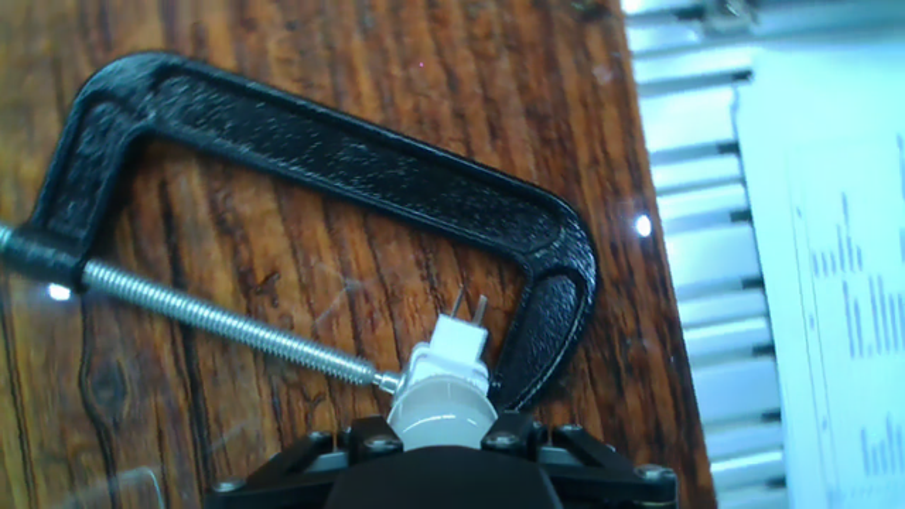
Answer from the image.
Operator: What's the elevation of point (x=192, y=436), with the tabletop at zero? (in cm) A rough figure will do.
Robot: around 0 cm
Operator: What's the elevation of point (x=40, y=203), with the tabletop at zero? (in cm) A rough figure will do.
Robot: around 2 cm
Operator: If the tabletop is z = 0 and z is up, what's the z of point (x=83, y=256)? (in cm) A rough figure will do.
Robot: around 2 cm
